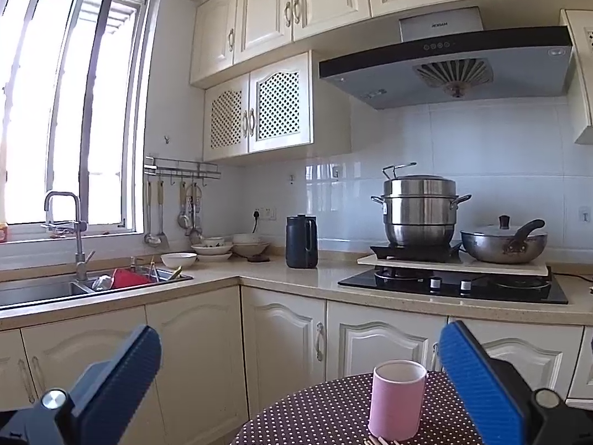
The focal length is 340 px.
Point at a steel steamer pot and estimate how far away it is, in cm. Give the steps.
Position in the image: (420, 205)
Edges: (398, 245), (430, 175)
Span in pixels = √((430 - 398)² + (245 - 175)²) = 77 px
Physical span ≈ 26.9 cm
Distance = focal length · physical span / span in pixels = 340 · 26.9 / 77 = 118.8 cm
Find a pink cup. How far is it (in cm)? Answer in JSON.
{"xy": [399, 417], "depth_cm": 42.7}
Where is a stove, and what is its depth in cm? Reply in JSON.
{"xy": [414, 280], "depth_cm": 114.5}
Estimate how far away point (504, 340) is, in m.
0.764
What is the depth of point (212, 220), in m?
1.922
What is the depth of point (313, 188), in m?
1.826
